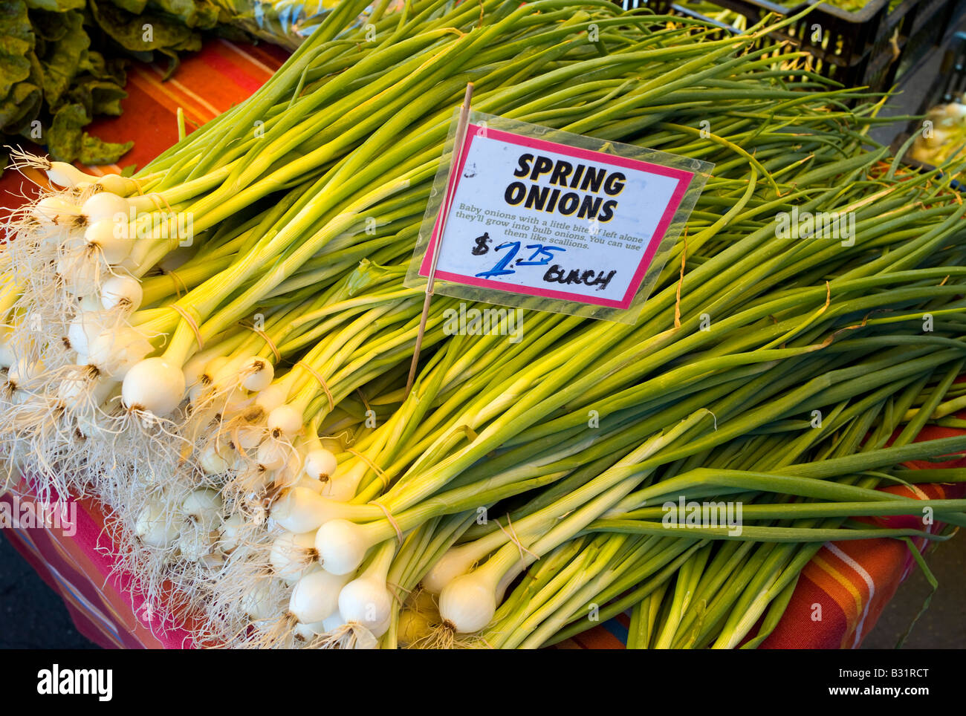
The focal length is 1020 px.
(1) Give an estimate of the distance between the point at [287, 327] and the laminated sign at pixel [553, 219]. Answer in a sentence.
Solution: In the real scene, the point at [287, 327] and the laminated sign at pixel [553, 219] are separated by 21.6 cm, point to point.
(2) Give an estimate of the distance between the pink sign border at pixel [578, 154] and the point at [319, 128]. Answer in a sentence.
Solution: In the real scene, the pink sign border at pixel [578, 154] and the point at [319, 128] are separated by 22.8 cm, point to point.
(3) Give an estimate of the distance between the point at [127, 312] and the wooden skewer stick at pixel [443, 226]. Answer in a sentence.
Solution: In the real scene, the point at [127, 312] and the wooden skewer stick at pixel [443, 226] are separated by 21.6 cm, point to point.
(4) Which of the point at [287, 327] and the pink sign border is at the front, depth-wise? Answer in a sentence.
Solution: Of the point at [287, 327] and the pink sign border, the lower depth value goes to the pink sign border.
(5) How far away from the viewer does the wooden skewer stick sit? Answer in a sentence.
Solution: The wooden skewer stick is at a depth of 66.3 cm.
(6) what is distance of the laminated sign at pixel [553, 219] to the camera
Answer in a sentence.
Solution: From the viewpoint of this photo, the laminated sign at pixel [553, 219] is 67.1 cm away.
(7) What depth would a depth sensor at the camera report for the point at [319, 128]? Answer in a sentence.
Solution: The camera's distance to the point at [319, 128] comes out to 77.2 cm.
